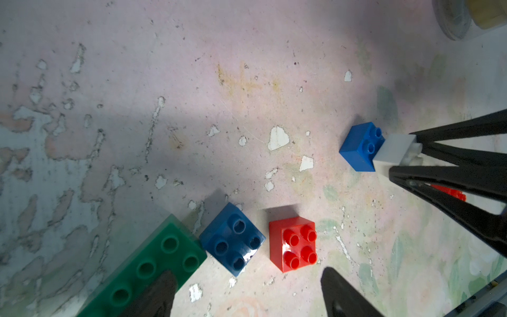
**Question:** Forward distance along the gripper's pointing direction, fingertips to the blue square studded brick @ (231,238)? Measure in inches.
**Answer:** The axial distance from the jaws to the blue square studded brick @ (231,238) is 0.8 in.

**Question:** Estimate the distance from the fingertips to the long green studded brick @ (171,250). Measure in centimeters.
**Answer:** The straight-line distance between the gripper tips and the long green studded brick @ (171,250) is 4.3 cm.

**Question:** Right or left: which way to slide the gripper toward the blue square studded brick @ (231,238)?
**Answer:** Relative to the end effector, the blue square studded brick @ (231,238) falls on the left.

